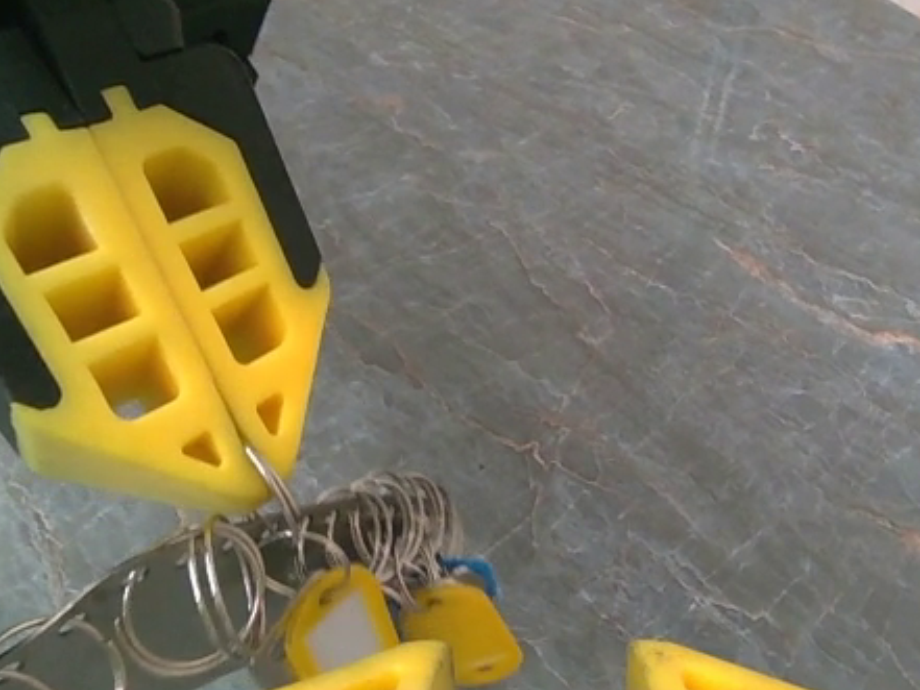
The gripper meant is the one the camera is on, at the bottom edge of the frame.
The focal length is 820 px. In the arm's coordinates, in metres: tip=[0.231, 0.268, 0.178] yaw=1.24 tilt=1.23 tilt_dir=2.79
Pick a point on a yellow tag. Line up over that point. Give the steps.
Yellow tag: pixel (318, 620)
Spot straight below the gripper: below the picture
Offset right in the picture ~ -0.038 m
Offset up in the picture ~ 0.029 m
Picture right, in the arm's axes = (cos(yaw), sin(yaw)) = (cos(1.24), sin(1.24)) = (0.325, 0.946)
Picture up, in the arm's axes = (-sin(yaw), cos(yaw)) = (-0.946, 0.325)
Move = offset right * picture right + offset up * picture up = -0.038 * (0.325, 0.946) + 0.029 * (-0.946, 0.325) = (-0.040, -0.027) m
New position = tip + move = (0.231, 0.268) + (-0.040, -0.027) = (0.191, 0.241) m
Length of the move = sqrt((-0.040)**2 + (-0.027)**2) = 0.048 m
Lined up before moving (within 0.02 m)? 0.048 >= 0.02, so no
